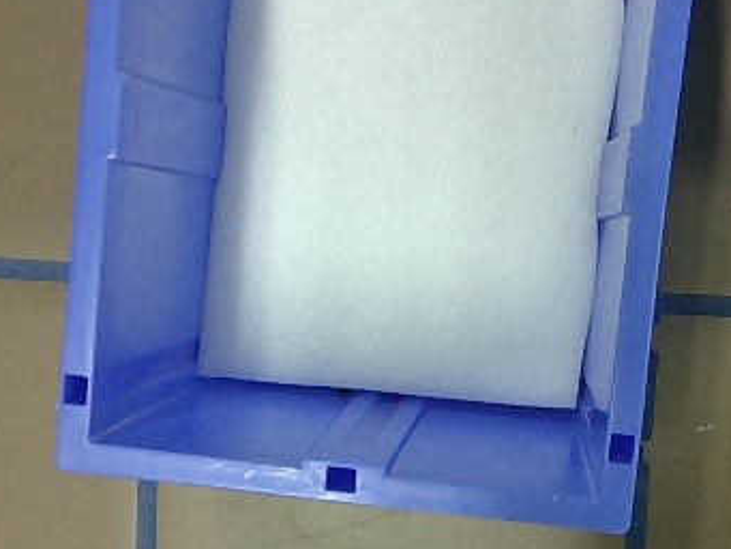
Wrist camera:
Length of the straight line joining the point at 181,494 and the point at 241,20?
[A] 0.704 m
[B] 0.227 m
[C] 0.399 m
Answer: B
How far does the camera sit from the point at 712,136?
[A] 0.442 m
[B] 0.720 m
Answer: A
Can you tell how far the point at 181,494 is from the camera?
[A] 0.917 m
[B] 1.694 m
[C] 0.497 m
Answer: C
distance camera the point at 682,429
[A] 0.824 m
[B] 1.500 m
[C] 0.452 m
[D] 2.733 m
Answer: C
